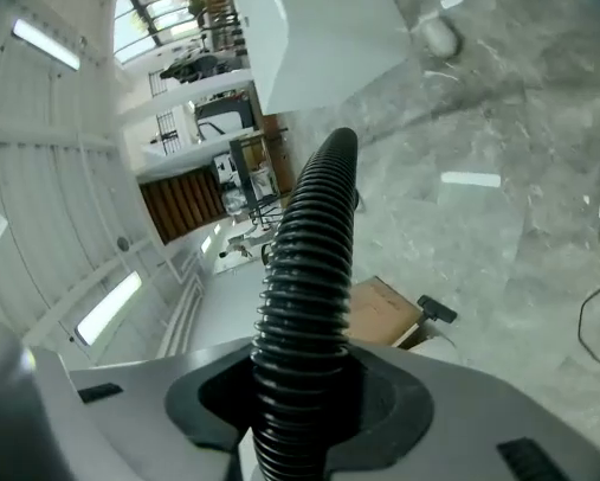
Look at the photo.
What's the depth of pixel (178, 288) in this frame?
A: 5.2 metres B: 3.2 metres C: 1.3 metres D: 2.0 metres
B
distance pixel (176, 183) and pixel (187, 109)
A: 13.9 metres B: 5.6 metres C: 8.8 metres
B
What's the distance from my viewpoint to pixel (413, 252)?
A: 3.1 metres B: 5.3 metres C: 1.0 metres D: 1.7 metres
C
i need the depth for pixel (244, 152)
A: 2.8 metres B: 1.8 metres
A
